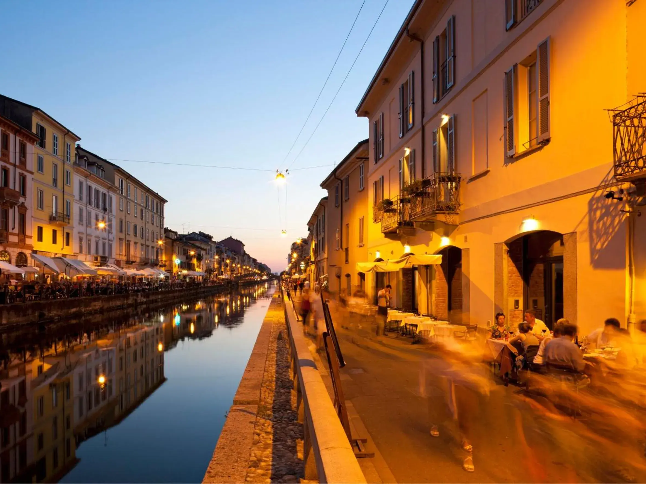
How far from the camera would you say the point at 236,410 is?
786 cm

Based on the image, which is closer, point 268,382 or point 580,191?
point 580,191

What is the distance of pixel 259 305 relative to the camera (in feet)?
162

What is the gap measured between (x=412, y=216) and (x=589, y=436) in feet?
34.1

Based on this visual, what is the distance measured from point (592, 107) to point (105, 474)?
9.78 m

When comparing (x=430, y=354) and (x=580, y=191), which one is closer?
(x=580, y=191)

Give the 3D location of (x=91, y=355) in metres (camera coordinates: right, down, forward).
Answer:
(-8.20, 4.03, 17.32)

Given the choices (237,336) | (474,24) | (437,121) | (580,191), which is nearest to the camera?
(580,191)

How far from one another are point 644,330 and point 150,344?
62.3 feet

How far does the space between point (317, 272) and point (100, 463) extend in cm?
509

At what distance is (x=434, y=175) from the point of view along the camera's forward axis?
48.3ft

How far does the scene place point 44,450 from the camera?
8.39m

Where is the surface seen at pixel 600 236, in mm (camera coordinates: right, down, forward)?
(4488, -81, 7998)

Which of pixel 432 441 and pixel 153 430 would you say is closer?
pixel 432 441

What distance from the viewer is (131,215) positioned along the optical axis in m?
63.9

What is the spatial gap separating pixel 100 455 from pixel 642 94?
10.2m

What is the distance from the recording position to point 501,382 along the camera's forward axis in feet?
26.7

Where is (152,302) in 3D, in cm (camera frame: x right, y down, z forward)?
(-1528, 545, 4390)

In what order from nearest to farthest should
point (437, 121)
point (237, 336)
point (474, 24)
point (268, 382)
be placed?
point (268, 382) → point (474, 24) → point (437, 121) → point (237, 336)

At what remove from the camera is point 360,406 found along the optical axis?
279 inches

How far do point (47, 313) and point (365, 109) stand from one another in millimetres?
19148

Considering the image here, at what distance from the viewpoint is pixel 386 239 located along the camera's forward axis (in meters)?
21.7

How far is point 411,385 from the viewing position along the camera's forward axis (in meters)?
8.24
